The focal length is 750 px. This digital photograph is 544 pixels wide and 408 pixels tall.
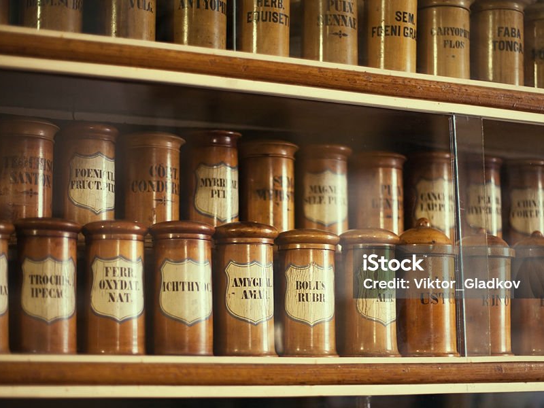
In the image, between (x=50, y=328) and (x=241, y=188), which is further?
(x=241, y=188)

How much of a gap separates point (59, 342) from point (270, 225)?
1.19 feet

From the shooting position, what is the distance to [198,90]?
1.11 m

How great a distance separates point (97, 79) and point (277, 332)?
45cm

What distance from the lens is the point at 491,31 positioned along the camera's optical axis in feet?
4.29

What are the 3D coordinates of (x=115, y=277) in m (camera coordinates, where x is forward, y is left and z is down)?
(1.06, 0.22, 0.10)

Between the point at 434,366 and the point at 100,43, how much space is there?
0.69 metres

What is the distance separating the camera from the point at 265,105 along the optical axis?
1178mm

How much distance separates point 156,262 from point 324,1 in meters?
0.51

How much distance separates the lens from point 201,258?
1090mm

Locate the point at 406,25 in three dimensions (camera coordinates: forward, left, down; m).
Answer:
(1.24, -0.22, -0.30)

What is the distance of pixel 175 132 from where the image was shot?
3.96 ft

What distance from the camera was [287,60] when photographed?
112 cm

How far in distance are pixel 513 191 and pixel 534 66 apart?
23cm

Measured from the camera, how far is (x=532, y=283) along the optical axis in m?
1.28

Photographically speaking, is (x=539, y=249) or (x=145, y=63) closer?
(x=145, y=63)

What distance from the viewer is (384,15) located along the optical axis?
49.0 inches

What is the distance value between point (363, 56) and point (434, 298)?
42 cm

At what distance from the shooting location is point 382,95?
1168mm

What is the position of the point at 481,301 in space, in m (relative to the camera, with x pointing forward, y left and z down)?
(1.21, -0.34, 0.16)
